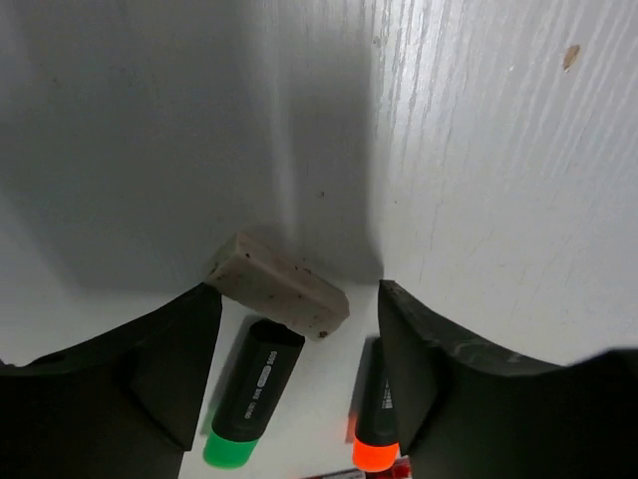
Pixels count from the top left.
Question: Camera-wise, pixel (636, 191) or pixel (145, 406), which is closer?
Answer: pixel (145, 406)

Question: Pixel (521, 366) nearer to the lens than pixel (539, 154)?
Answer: yes

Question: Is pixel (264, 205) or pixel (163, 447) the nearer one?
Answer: pixel (163, 447)

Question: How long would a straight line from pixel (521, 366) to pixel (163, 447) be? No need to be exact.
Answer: about 8 centimeters

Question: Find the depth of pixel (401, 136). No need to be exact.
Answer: about 12 centimeters

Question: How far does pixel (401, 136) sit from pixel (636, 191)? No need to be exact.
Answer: about 9 centimeters

